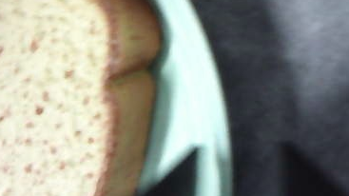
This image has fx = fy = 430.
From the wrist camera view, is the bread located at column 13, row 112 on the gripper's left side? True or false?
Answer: true
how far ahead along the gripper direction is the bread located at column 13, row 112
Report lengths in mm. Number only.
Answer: 28
